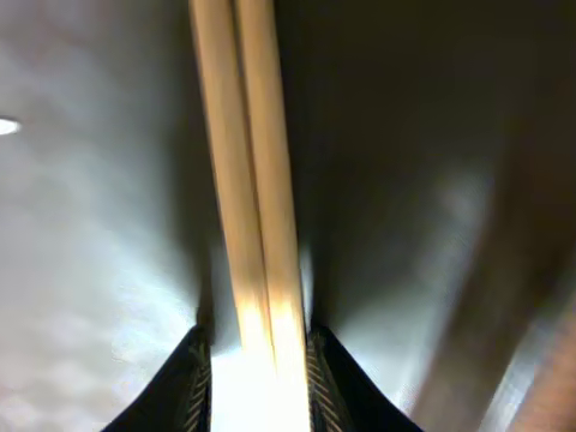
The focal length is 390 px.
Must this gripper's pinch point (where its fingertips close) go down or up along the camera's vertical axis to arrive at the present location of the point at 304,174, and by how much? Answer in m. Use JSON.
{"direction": "up", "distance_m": 0.043}

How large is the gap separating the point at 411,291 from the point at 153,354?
0.07 m

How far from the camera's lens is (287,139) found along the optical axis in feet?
0.25

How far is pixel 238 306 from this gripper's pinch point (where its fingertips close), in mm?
16

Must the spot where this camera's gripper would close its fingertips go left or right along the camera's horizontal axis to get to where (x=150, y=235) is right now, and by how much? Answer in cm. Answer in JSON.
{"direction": "left", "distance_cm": 2.4}

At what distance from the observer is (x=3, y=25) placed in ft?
0.22

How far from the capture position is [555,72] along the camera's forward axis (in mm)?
70

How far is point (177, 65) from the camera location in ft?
0.23

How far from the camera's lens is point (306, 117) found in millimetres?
74

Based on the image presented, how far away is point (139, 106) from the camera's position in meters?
0.07

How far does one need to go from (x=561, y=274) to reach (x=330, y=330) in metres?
0.05

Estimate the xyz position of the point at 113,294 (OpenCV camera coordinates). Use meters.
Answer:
(-0.043, 0.019, 0.093)

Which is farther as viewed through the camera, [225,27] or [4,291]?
[4,291]

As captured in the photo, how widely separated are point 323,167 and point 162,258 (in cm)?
4.2

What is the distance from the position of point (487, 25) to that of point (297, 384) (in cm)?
8.3

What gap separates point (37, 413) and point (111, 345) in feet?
0.13

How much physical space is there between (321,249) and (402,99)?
0.03 metres

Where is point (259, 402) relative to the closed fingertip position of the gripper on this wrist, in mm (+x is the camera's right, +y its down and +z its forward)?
(0, 13, 3)

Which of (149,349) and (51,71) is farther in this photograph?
(149,349)

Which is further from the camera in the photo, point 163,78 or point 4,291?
point 4,291

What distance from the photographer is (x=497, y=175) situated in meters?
0.08

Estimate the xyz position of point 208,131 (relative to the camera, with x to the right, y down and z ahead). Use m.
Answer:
(-0.016, -0.017, 0.075)

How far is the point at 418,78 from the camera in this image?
71mm

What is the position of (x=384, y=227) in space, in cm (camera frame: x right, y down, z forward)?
(2.0, 0.2, 8.4)

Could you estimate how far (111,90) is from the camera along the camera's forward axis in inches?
2.87
